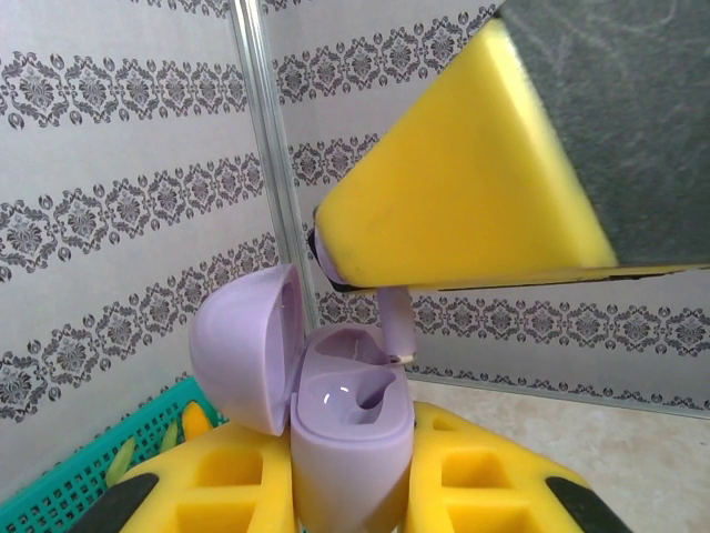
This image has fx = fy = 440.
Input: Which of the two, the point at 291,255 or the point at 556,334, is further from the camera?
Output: the point at 291,255
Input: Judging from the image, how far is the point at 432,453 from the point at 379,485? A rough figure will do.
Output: about 0.01 m
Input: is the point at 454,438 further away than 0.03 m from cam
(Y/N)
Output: Y
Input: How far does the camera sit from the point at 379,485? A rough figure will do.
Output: about 0.07 m
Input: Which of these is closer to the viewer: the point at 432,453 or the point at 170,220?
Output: the point at 432,453
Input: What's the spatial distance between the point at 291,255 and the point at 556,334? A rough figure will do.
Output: about 0.45 m
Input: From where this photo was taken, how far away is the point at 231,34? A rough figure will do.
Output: about 0.67 m
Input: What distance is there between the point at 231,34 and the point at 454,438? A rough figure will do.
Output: about 0.74 m
